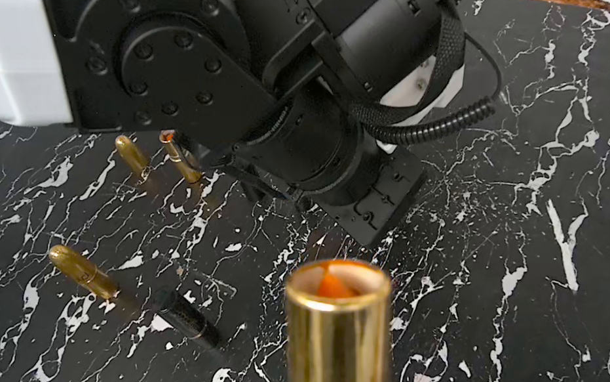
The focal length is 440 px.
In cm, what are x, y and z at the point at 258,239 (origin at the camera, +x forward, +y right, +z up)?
(41.7, -4.1, -4.3)

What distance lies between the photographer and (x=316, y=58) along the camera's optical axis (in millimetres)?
189

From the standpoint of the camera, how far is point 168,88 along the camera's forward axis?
6.25 inches

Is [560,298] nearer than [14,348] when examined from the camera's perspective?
Yes

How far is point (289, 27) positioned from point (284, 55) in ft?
0.038

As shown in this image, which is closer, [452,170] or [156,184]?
[452,170]

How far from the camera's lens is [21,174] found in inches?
21.17

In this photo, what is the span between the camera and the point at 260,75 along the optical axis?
0.177 metres

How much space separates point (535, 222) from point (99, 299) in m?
0.395

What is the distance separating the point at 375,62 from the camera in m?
0.197

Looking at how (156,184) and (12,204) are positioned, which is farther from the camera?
(12,204)

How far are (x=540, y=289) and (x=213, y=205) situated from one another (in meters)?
0.307

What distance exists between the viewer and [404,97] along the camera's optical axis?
0.721ft

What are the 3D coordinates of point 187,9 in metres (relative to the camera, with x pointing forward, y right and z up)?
(0.149, -0.036, 0.053)

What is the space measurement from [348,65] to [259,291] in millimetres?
240

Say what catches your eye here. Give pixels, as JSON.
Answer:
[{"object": "uncapped lipstick", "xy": [338, 362]}]

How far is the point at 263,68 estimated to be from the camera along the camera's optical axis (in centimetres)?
17.8

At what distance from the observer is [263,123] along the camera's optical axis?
19.7 centimetres
